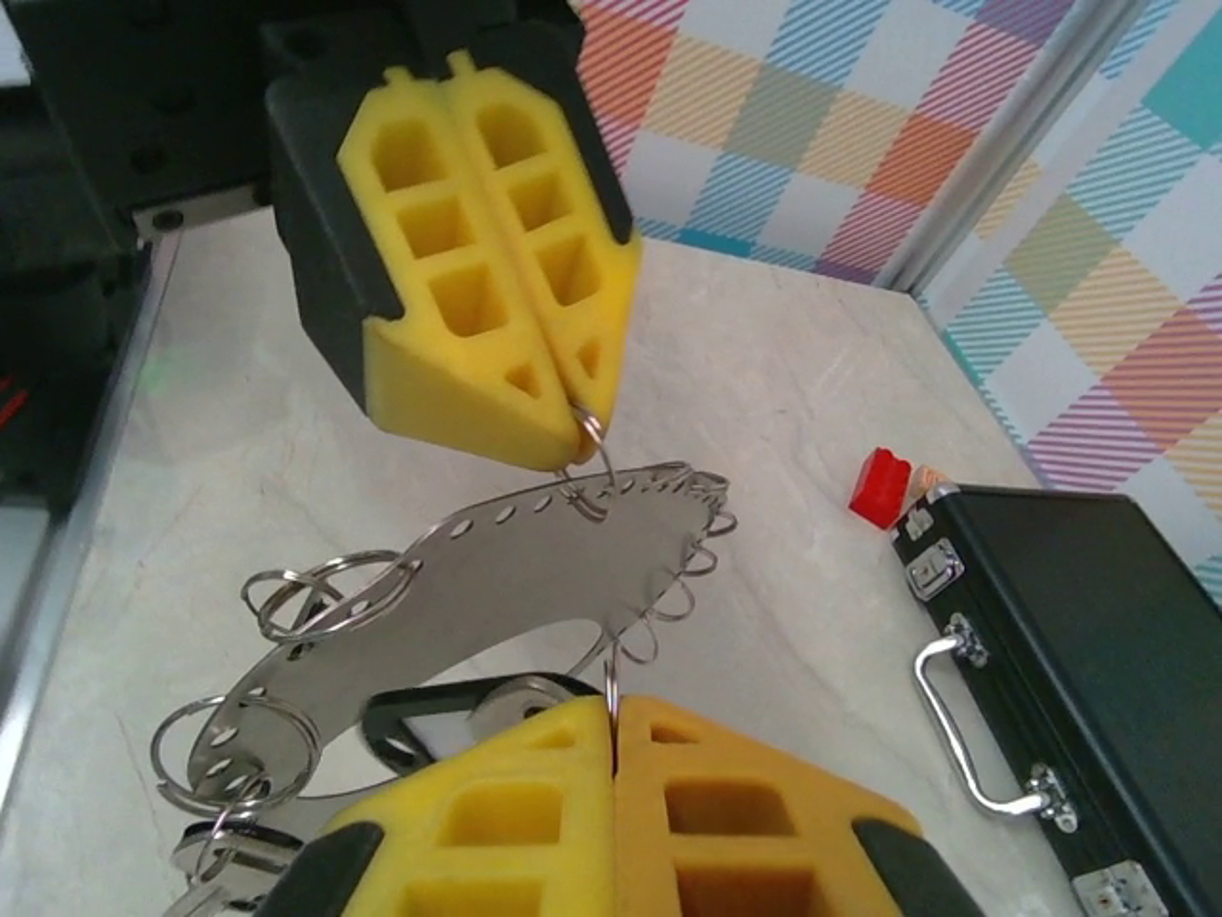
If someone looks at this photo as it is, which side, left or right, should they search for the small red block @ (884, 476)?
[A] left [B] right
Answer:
[B] right
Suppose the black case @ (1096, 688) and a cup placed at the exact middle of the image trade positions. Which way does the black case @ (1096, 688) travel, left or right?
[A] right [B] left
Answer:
[B] left
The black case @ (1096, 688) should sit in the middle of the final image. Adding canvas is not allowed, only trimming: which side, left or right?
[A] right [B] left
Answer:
[B] left
